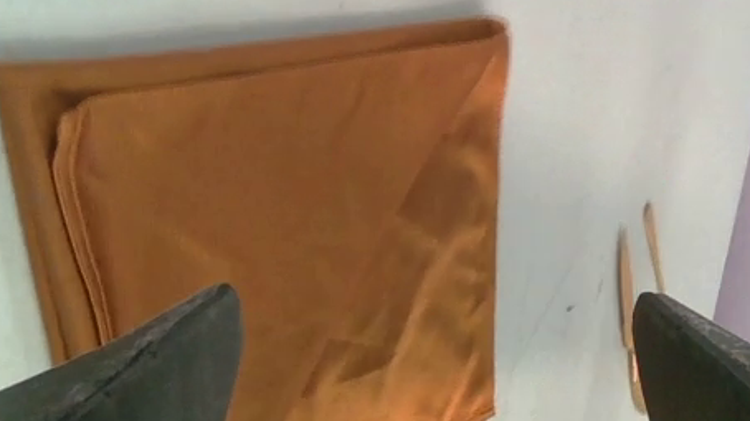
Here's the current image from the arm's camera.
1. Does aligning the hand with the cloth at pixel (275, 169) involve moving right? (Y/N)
N
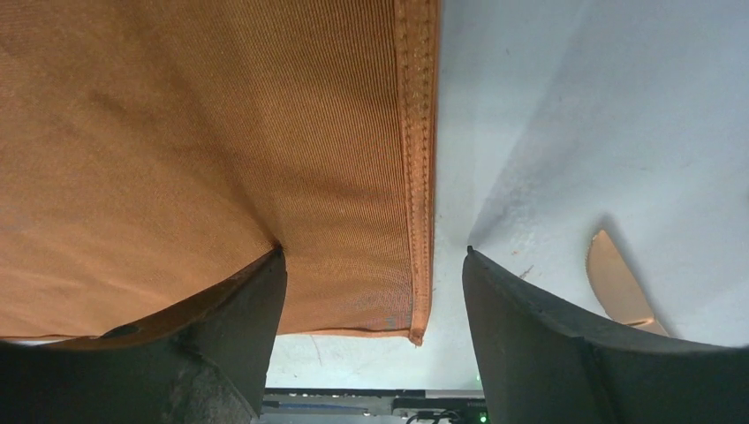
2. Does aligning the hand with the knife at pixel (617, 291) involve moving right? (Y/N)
Y
